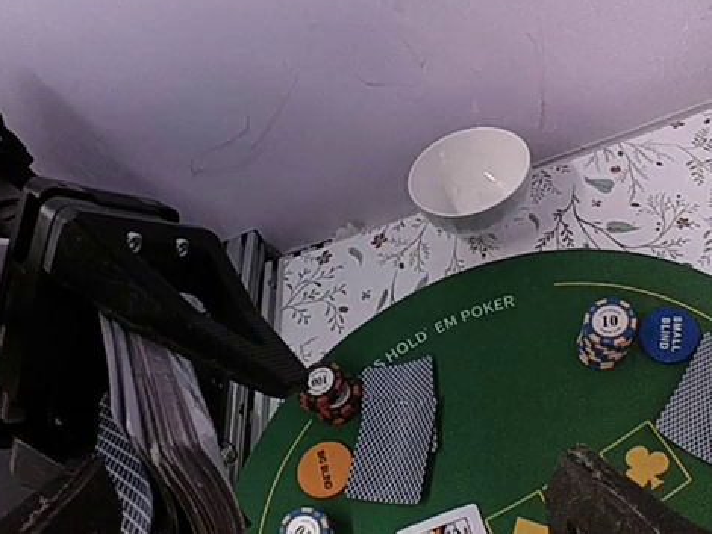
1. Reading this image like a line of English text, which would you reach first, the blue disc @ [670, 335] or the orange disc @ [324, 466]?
the orange disc
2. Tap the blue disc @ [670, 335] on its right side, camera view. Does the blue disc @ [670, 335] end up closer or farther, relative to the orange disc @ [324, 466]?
closer
